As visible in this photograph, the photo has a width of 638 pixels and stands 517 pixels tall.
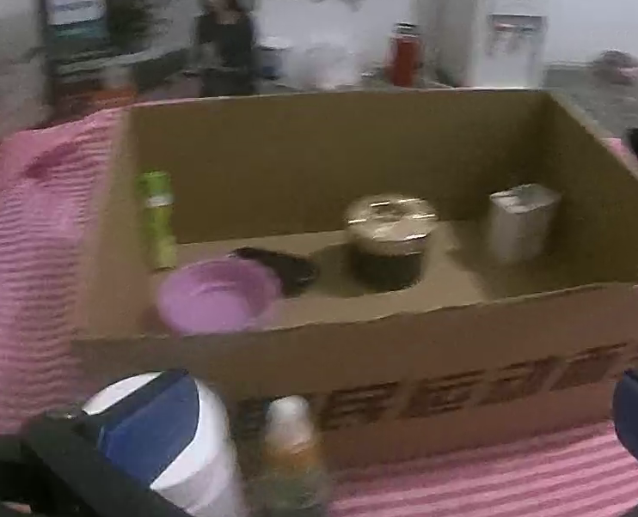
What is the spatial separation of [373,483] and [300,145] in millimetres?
238

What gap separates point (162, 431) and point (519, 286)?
0.36 m

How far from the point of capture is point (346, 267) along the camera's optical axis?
1.489ft

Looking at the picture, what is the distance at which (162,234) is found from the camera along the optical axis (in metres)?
0.44

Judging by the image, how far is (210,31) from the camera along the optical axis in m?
1.22

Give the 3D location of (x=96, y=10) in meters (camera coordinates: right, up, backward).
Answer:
(-0.442, 0.467, -1.116)

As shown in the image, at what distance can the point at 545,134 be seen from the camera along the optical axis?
0.45 meters

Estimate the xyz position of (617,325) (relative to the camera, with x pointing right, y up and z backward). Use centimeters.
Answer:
(14.2, -3.4, -28.2)

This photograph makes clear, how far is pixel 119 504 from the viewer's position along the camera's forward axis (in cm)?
7.6

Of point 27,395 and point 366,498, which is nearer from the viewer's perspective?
point 366,498

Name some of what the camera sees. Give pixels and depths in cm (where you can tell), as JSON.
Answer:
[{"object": "water dispenser", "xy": [505, 1]}, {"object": "gold-lidded jar", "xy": [390, 241], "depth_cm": 41.5}, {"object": "small orange-capped bottle", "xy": [291, 465], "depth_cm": 24.0}, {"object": "silver flask", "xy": [519, 222], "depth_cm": 43.3}, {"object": "green tube", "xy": [156, 207], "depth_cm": 42.9}, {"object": "red flask", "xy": [403, 52], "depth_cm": 184.8}]

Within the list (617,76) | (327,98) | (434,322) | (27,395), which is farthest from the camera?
(617,76)

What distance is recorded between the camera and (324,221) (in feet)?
1.58

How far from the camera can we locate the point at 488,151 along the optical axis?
46.9 cm

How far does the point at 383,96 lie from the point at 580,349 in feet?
0.76

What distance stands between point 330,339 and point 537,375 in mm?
112

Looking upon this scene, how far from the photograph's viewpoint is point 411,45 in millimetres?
1834

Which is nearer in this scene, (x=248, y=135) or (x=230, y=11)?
(x=248, y=135)
